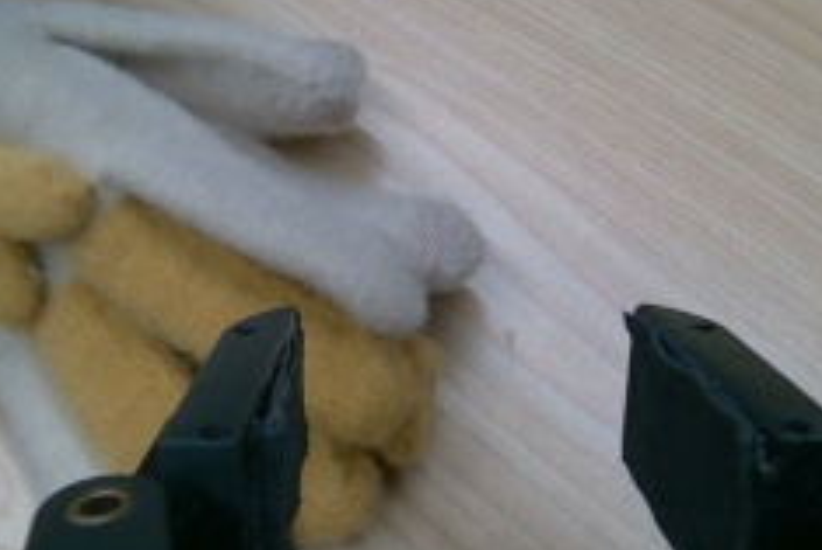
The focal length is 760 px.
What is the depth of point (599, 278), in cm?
17.5
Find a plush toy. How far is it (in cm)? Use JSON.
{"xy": [54, 127], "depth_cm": 14.5}
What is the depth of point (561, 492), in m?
0.15
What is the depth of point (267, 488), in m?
0.07
